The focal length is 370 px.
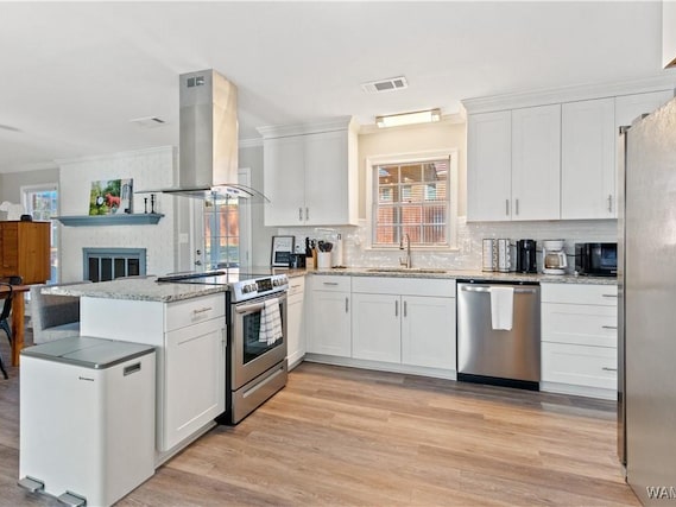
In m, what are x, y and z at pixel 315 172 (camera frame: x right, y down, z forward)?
(-0.26, -0.89, 4.03)

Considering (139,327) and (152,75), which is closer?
(139,327)

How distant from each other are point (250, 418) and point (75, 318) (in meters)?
2.12

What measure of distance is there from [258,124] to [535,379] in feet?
11.9

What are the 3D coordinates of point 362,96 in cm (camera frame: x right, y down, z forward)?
(22, -141, 330)

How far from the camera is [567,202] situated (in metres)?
3.26

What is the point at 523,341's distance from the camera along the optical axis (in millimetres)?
3118

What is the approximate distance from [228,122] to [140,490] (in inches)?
102

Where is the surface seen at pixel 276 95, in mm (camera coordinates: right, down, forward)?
(-553, -1401, 3228)

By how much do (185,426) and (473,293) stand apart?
242 cm

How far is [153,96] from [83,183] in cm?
326

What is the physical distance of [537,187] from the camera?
3346mm

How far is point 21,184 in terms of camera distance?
20.0 feet

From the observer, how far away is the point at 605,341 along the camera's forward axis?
2933mm

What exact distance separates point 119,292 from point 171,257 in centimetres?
320

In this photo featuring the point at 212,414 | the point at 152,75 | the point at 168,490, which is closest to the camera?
the point at 168,490

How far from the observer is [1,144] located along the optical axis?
464 centimetres

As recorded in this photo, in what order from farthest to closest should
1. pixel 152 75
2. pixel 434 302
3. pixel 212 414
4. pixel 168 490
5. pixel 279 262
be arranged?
pixel 279 262
pixel 434 302
pixel 152 75
pixel 212 414
pixel 168 490

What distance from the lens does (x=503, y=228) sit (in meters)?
3.73

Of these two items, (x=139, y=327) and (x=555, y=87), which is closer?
(x=139, y=327)

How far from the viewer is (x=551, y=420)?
2615mm

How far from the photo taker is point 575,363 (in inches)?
119

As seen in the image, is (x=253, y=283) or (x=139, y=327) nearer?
(x=139, y=327)
